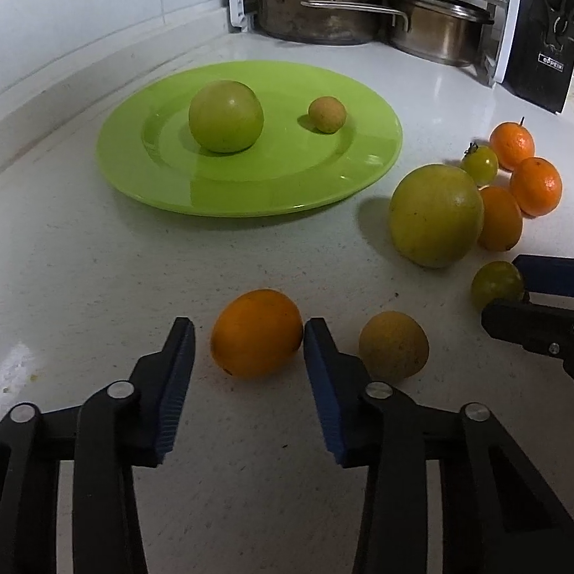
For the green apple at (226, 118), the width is 4.8cm.
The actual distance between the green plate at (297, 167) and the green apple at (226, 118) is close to 5.3cm.
